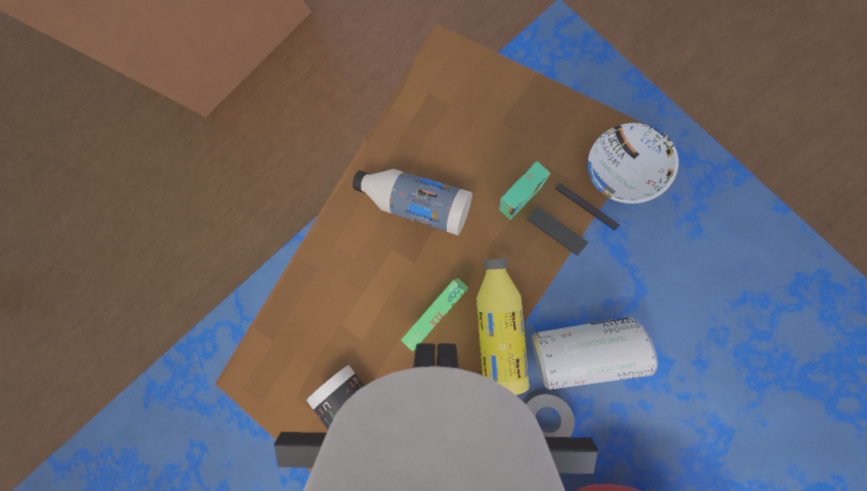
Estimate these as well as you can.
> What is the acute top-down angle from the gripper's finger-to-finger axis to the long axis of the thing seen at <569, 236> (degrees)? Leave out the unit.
38
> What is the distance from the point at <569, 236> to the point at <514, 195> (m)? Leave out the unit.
0.113
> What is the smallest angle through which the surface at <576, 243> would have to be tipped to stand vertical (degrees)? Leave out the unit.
90
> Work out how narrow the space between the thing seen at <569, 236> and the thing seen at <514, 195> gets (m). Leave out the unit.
0.013
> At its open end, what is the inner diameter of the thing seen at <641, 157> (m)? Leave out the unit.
0.095
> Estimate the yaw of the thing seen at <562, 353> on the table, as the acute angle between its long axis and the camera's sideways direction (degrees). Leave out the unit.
12
